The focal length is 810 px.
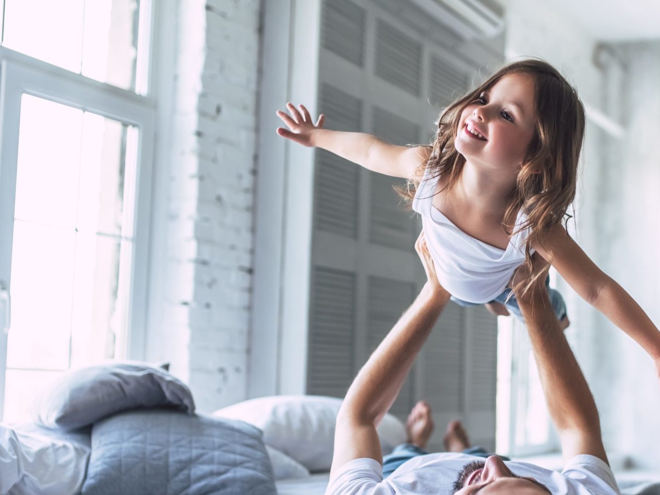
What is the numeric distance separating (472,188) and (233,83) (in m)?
1.87

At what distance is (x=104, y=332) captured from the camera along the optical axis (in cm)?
294

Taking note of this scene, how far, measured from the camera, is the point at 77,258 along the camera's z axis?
2.85 m

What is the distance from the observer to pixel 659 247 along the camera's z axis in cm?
522

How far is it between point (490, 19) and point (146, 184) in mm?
1891

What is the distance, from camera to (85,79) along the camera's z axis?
288cm

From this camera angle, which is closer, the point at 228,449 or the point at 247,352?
the point at 228,449

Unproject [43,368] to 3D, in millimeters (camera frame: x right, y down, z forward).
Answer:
(-949, 401, 2718)

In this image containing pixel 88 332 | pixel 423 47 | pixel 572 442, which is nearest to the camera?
pixel 572 442

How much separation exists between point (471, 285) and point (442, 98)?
2.26m

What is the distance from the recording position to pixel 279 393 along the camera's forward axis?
3.12 metres

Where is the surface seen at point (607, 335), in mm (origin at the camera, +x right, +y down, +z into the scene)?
(1893, 600, 5464)

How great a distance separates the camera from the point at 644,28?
5263 millimetres

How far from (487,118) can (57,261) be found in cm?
180

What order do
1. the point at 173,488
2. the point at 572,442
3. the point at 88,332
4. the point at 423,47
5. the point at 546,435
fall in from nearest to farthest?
1. the point at 572,442
2. the point at 173,488
3. the point at 88,332
4. the point at 423,47
5. the point at 546,435

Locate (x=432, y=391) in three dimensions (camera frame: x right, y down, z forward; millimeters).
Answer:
(454, 638, 3585)

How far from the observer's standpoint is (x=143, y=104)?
122 inches

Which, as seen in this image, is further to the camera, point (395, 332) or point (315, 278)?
point (315, 278)

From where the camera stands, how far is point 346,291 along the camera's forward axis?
3.22 m

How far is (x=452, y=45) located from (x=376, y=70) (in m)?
0.59

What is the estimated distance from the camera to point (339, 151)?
1814 mm

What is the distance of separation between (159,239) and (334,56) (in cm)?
99
